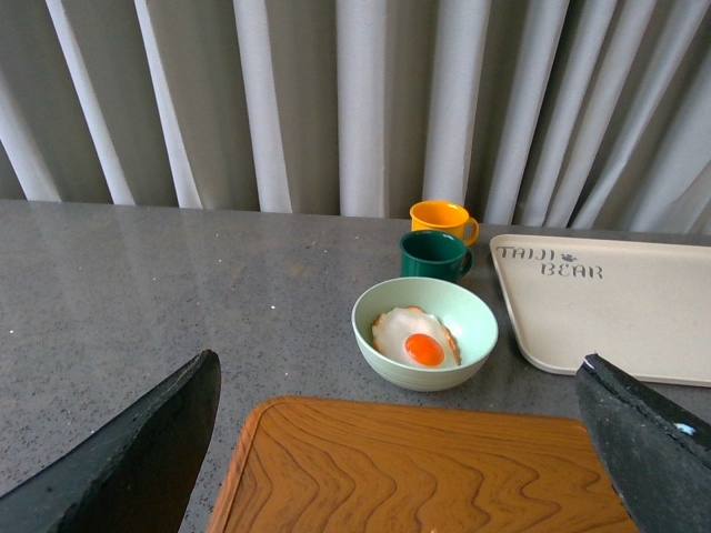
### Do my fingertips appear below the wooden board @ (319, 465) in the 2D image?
no

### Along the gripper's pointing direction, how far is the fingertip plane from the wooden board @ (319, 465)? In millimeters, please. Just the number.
128

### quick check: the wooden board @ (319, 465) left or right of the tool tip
left

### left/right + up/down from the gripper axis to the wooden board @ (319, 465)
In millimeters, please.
left 34 and down 209

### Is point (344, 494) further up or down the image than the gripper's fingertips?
down

